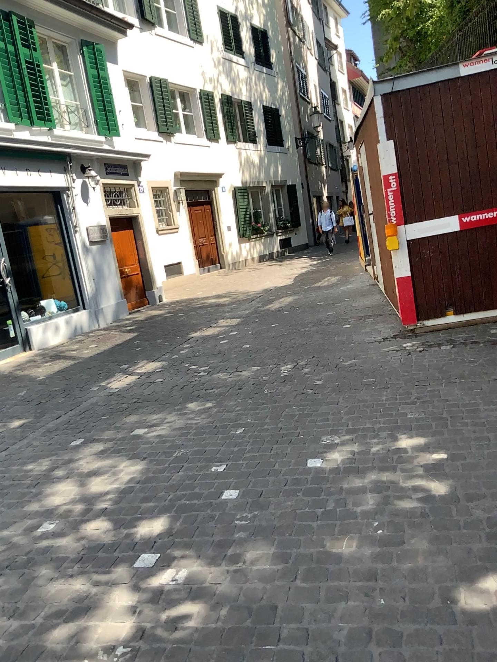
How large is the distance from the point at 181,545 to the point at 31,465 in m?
1.83

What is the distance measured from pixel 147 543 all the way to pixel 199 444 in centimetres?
114

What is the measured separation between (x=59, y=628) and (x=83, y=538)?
0.66 meters

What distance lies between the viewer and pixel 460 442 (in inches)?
118

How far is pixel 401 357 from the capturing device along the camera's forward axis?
4828 mm

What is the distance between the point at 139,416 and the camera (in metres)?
4.54

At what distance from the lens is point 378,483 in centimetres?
274

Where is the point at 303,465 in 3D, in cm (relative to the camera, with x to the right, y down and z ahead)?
(30, 77, 311)

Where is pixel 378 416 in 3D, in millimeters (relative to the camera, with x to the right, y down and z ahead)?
(840, 571, 3598)

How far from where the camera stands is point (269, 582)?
7.11 ft

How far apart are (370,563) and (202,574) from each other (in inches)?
27.3

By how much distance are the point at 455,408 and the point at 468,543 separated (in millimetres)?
1404

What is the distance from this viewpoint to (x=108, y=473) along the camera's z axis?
351 cm

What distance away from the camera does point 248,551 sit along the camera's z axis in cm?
239

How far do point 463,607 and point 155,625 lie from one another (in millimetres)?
1090

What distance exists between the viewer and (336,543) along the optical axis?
7.64ft

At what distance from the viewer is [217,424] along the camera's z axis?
405 cm

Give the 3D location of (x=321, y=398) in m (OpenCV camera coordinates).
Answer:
(0.54, 0.53, 4.18)
